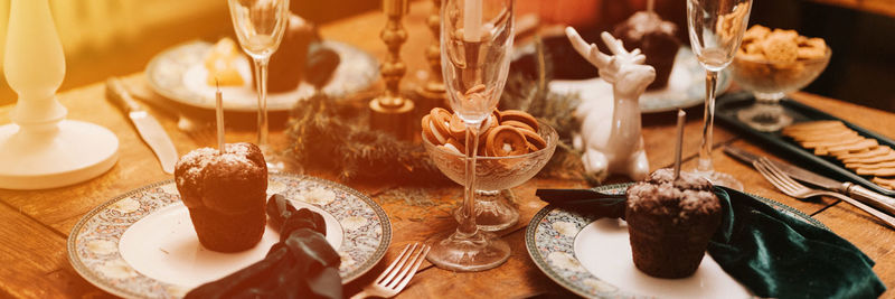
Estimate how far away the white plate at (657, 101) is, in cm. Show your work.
Endpoints: (550, 89), (731, 80)
Actual size ~ 35.9 cm
Size in the image = sqrt((731 - 550)**2 + (89 - 80)**2) = 181 px
Focal length ~ 830 px
Depth = focal length * actual size / size in the image = 830 * 35.9 / 181 = 164.6 cm
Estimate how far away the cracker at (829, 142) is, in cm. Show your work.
Endpoints: (802, 146), (864, 137)
Actual size ~ 10.7 cm
Size in the image = sqrt((864 - 802)**2 + (146 - 137)**2) = 63 px
Depth = focal length * actual size / size in the image = 830 * 10.7 / 63 = 141.0 cm
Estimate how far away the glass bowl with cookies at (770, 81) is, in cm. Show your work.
Endpoints: (795, 30), (753, 128)
Actual size ~ 19.2 cm
Size in the image = sqrt((795 - 753)**2 + (128 - 30)**2) = 107 px
Depth = focal length * actual size / size in the image = 830 * 19.2 / 107 = 148.9 cm
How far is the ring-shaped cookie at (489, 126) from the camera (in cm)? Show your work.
Endpoints: (498, 117), (479, 141)
Actual size ~ 4.2 cm
Size in the image = sqrt((498 - 479)**2 + (141 - 117)**2) = 31 px
Depth = focal length * actual size / size in the image = 830 * 4.2 / 31 = 112.5 cm
